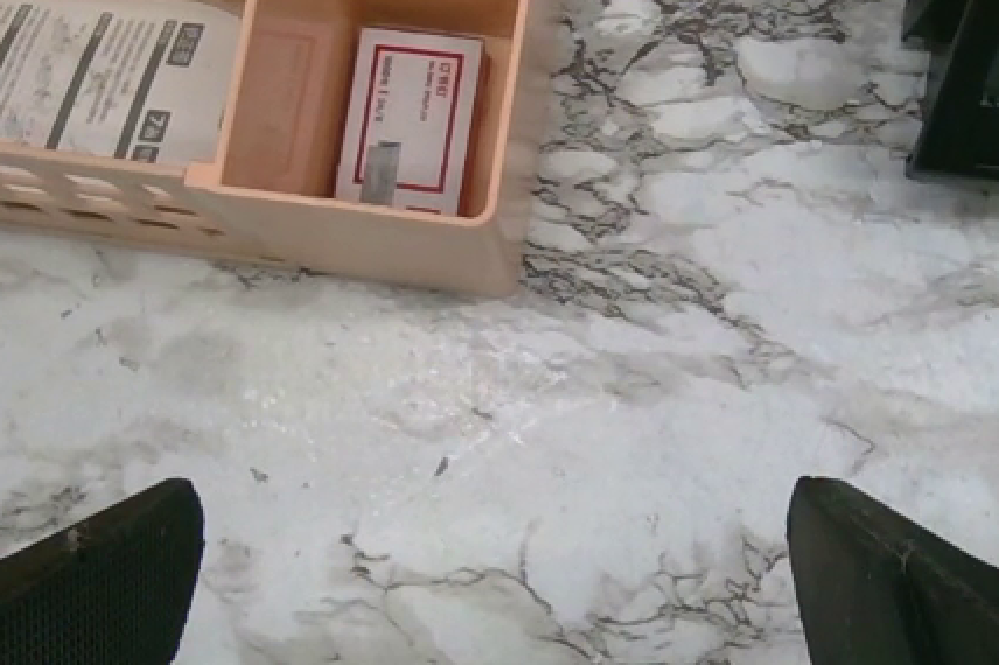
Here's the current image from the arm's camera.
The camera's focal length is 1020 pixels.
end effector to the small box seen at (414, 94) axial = 17 centimetres
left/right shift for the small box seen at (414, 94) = 3 centimetres to the left
